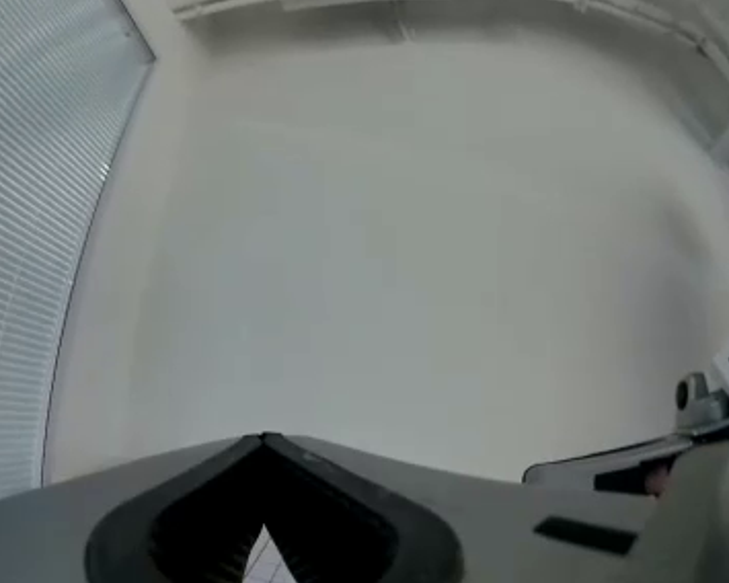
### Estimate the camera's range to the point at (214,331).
84.0 centimeters

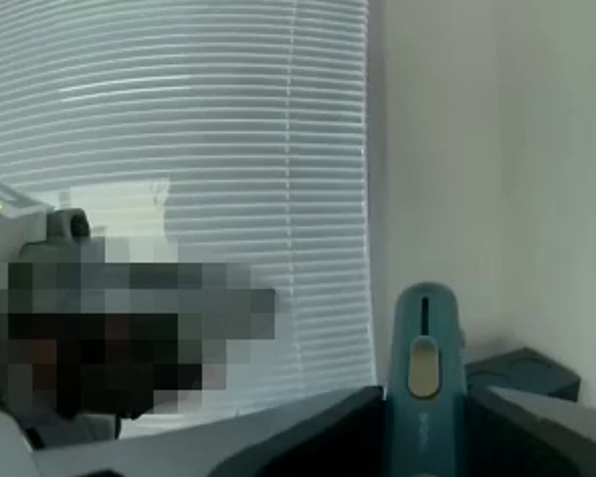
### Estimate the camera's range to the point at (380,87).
55.1 centimeters

